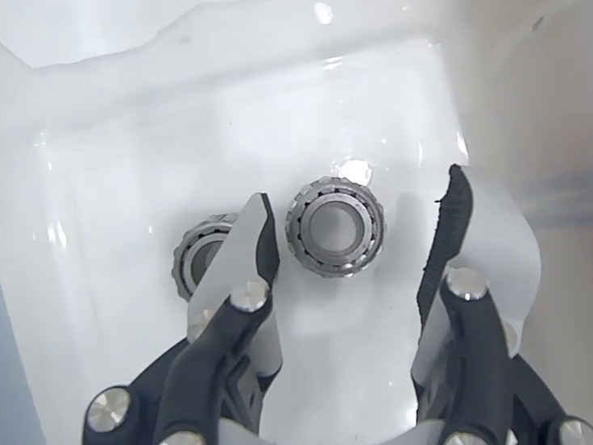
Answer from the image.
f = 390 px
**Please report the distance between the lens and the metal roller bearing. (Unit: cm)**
14.1 cm.

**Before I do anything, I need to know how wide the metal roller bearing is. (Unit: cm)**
3.6 cm.

